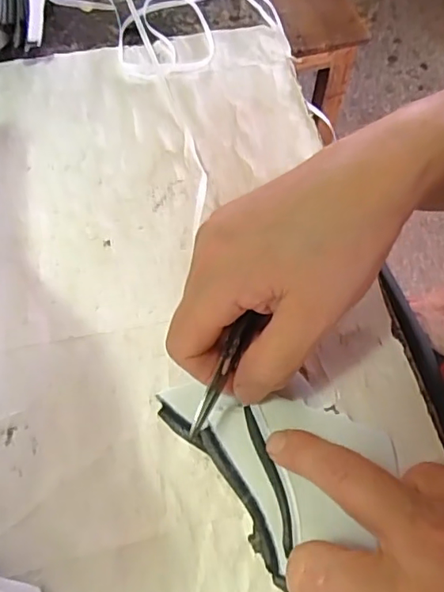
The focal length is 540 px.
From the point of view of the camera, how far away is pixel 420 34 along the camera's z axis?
5.048 feet

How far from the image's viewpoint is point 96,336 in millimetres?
292

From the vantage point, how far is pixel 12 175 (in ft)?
1.107

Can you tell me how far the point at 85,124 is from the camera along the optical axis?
360 mm

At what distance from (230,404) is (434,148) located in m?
0.149

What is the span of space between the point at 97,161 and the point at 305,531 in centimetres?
24.6

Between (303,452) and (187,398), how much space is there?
7.2cm

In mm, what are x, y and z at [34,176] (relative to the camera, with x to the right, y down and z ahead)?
(-118, -75, 339)

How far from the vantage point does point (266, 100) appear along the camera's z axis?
0.375m

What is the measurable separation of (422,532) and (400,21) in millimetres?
1702

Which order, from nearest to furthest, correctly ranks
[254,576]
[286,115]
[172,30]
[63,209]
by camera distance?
[254,576], [63,209], [286,115], [172,30]

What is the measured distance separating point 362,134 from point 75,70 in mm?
239

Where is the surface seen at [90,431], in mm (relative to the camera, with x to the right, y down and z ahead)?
(-65, 67, 268)

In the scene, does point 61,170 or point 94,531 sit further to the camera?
point 61,170

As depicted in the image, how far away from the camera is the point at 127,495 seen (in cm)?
25.6

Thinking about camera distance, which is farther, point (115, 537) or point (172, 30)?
point (172, 30)

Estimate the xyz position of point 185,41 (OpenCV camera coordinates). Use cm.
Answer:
(-2.8, -19.1, 40.3)

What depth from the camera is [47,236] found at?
0.319 m

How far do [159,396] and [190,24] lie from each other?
29.0 cm

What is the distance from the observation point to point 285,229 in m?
0.218

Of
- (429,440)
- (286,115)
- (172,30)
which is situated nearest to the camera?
(429,440)

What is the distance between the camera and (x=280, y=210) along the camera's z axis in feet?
0.741

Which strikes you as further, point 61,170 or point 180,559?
point 61,170
